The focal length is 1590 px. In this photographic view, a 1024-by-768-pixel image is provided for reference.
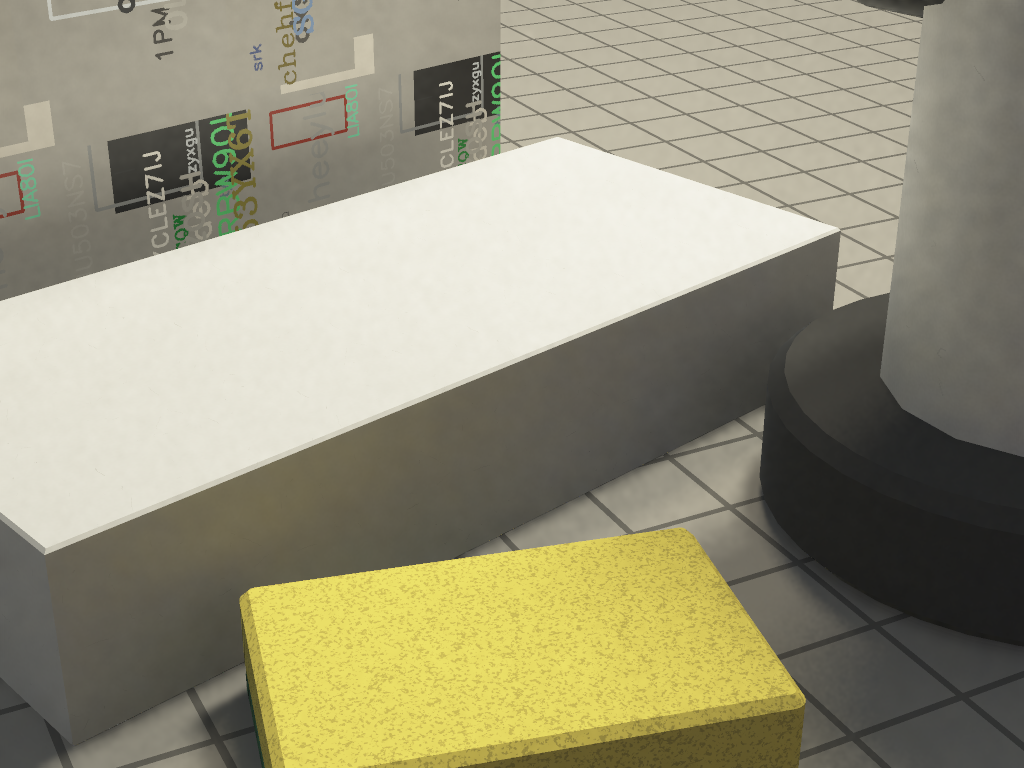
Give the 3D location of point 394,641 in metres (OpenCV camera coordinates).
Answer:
(-0.023, 0.051, 0.317)

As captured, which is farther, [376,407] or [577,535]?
[577,535]

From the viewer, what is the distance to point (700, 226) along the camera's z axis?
461 mm

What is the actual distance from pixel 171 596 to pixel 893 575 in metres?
0.16

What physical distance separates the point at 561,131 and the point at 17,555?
1.392ft

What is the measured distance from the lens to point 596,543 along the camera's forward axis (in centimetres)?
35.0

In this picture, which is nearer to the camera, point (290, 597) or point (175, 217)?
point (290, 597)

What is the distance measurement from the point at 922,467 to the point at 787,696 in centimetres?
8.3

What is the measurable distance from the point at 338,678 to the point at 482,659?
0.03 m

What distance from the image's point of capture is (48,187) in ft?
1.48

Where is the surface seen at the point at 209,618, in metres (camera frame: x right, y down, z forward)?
(-0.065, 0.050, 0.341)

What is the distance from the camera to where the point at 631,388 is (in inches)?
16.42

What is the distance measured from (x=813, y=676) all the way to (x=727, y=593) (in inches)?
1.34

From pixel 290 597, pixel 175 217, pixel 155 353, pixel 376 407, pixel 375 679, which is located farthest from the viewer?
pixel 175 217

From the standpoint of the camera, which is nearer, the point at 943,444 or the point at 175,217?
the point at 943,444

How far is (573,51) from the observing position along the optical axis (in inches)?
32.14

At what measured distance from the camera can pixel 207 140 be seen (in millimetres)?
482

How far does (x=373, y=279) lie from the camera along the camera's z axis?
0.42 meters

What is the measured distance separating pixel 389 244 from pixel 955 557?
0.18m

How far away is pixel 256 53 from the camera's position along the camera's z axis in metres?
0.48

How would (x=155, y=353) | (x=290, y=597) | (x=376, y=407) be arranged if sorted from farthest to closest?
(x=155, y=353) → (x=376, y=407) → (x=290, y=597)

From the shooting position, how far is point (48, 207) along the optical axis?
45.4cm

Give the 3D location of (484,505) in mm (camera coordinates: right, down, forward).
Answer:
(-7, 30, 392)
